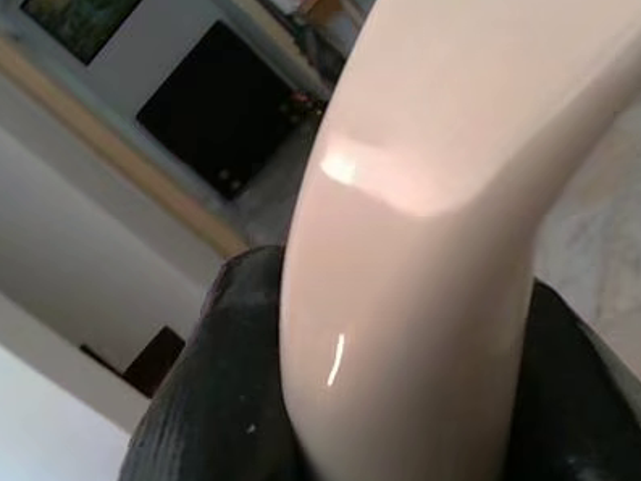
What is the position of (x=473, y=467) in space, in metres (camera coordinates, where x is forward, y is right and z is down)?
(0.059, 0.014, 0.021)

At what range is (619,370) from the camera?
2.66 inches

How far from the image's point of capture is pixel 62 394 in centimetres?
100.8

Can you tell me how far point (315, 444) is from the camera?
5.8 centimetres

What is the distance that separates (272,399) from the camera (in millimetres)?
60

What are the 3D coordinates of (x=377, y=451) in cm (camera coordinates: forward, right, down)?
(5.6, 0.5, 1.8)

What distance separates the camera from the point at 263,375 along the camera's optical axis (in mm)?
61

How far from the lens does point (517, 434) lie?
63mm

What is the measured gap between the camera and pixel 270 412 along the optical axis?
0.059 m

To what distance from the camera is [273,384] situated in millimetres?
61

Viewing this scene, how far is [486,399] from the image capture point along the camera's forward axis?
0.056 metres

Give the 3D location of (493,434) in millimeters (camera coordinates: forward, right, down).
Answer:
(59, 16, 18)
